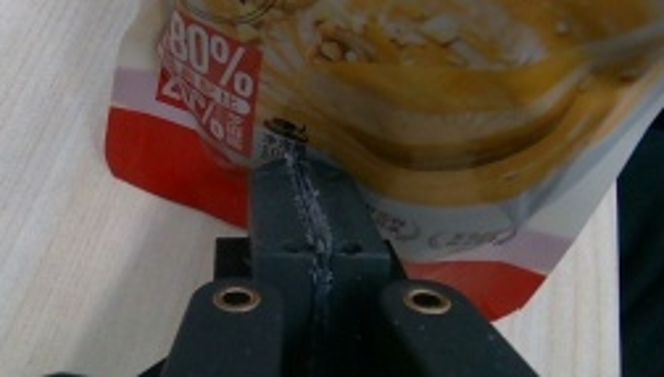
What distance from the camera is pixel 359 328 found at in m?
0.075

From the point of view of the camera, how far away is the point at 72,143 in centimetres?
12.3

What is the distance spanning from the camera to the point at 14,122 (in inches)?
4.71

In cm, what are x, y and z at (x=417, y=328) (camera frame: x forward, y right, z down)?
(6.4, 0.9, 1.5)

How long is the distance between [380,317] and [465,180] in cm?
3.2

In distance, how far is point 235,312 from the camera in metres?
0.063

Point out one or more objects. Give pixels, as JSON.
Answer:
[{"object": "pouch", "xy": [425, 27]}]

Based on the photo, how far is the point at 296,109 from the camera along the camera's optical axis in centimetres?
9.1

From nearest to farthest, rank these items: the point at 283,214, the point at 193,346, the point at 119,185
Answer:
1. the point at 193,346
2. the point at 283,214
3. the point at 119,185

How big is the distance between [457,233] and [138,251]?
0.216ft

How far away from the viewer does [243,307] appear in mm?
64

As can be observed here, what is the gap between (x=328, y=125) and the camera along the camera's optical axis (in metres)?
0.092

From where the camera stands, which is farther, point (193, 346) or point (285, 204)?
point (285, 204)

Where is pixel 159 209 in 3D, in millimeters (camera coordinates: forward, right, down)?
(124, -39, 5)

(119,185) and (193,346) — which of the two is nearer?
(193,346)

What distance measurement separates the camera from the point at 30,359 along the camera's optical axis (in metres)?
0.105

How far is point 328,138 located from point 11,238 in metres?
0.070

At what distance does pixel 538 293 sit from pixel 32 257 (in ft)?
0.392
